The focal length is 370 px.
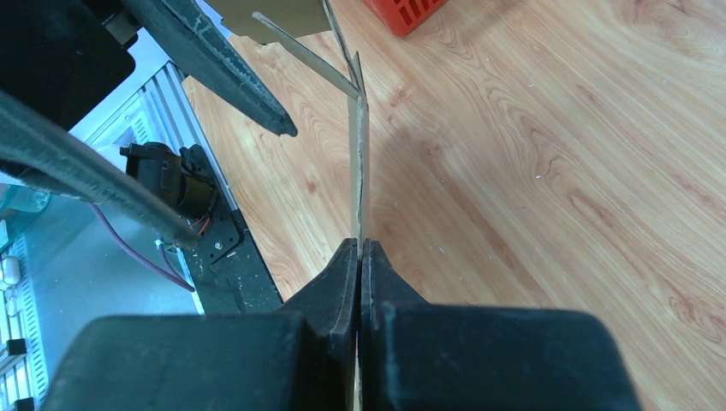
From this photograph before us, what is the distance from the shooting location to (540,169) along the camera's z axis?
1.324 ft

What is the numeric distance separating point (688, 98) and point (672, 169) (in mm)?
74

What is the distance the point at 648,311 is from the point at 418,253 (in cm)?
22.7

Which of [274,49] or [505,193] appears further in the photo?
[274,49]

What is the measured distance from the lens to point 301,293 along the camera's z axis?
0.088 meters

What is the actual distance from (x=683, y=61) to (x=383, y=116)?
1.061 feet

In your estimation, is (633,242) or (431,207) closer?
(633,242)

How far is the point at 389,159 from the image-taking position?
0.477 m

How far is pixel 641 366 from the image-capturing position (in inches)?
13.13

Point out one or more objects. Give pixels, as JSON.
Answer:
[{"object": "paper box", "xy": [357, 146]}]

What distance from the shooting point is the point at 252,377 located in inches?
1.20

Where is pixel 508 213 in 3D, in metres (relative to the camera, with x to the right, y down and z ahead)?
(0.166, 0.011, 0.406)

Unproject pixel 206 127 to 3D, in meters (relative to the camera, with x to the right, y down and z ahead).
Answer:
(-0.257, -0.129, 0.617)

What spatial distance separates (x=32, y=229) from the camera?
2.435ft

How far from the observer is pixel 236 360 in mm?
31

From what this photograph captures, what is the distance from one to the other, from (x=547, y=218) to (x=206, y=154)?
20.01 inches

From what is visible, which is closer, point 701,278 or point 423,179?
point 701,278

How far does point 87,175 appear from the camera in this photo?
9.2 centimetres
